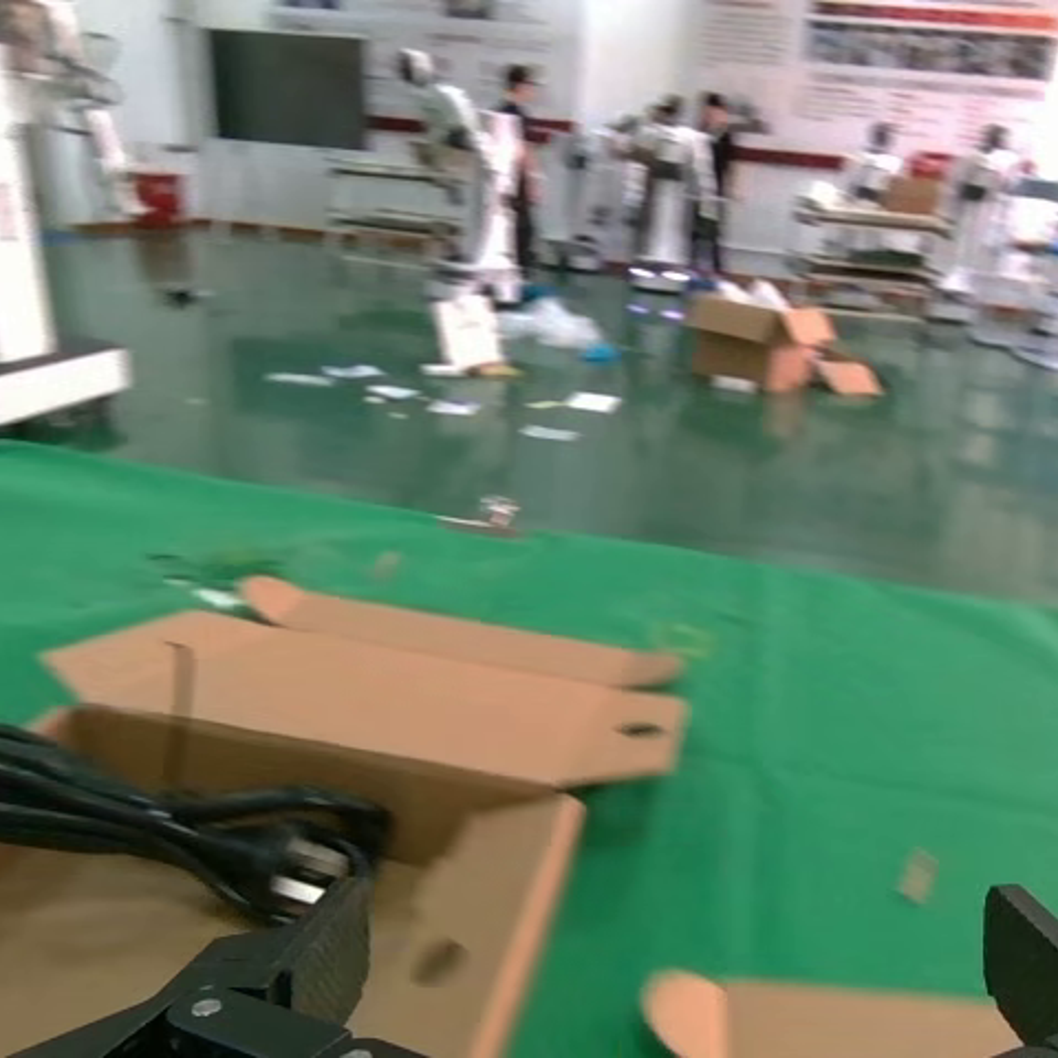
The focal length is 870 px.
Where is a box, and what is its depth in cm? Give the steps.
Location: (757, 342)
Endpoints: (697, 338), (815, 352)
Apparent size = √((815 - 697)² + (352 - 338)²) = 119 px
Actual size ≈ 56.1 cm
Depth = focal length · actual size / apparent size = 870 · 56.1 / 119 = 410.1 cm
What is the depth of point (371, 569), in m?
0.666
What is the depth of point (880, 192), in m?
4.996
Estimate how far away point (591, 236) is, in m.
5.449
